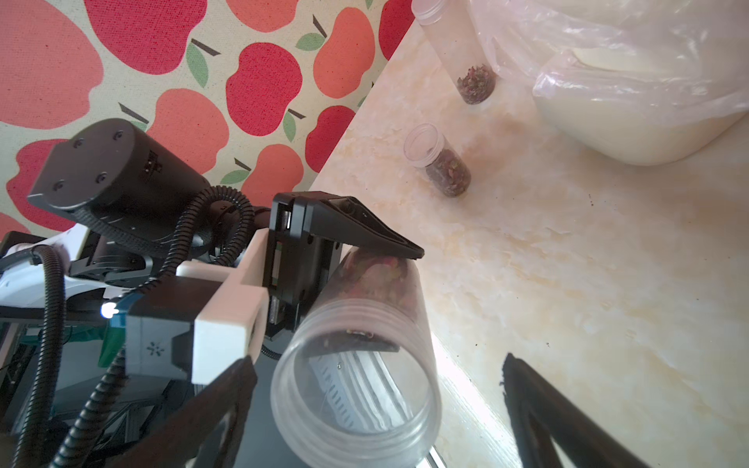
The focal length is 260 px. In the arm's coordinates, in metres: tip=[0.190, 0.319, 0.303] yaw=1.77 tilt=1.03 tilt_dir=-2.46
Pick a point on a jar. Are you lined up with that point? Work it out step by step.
Jar: pixel (364, 324)
Where the gripper would land if lowered straight down: (390, 373)
Offset right in the picture ≈ -0.002 m
Offset up in the picture ≈ 0.017 m
Picture right, in the arm's axes = (cos(yaw), sin(yaw)) = (cos(1.77), sin(1.77)) = (-0.198, 0.980)
Picture up, in the arm's axes = (-sin(yaw), cos(yaw)) = (-0.980, -0.198)
Move = offset right × picture right + offset up × picture up = -0.002 × (-0.198, 0.980) + 0.017 × (-0.980, -0.198) = (-0.016, -0.005) m
Goal = tip + move = (0.190, 0.319) + (-0.016, -0.005) = (0.174, 0.314) m
Length of the move = √((-0.016)² + (-0.005)²) = 0.017 m
Lined up (within 0.02 m)? 0.017 < 0.02, so yes
